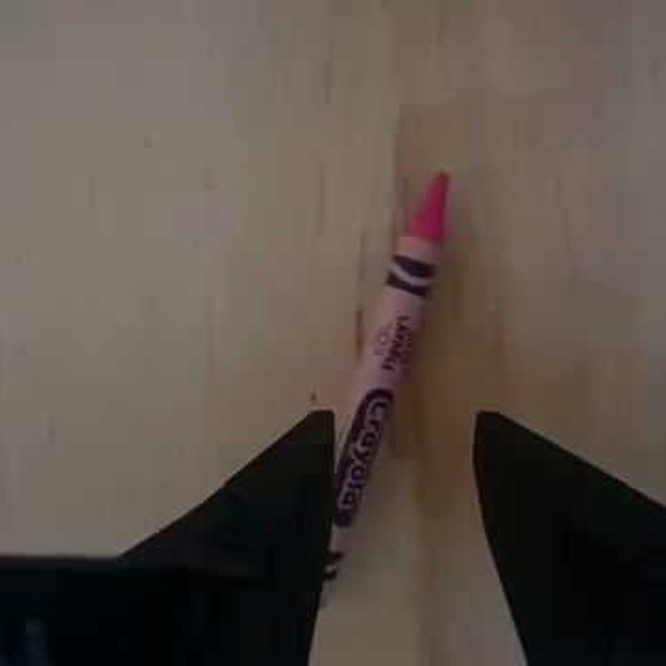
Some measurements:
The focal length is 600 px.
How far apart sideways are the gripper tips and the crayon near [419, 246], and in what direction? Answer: 2 mm to the right
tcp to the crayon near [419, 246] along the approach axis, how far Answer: around 19 mm
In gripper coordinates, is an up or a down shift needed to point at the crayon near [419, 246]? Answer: up
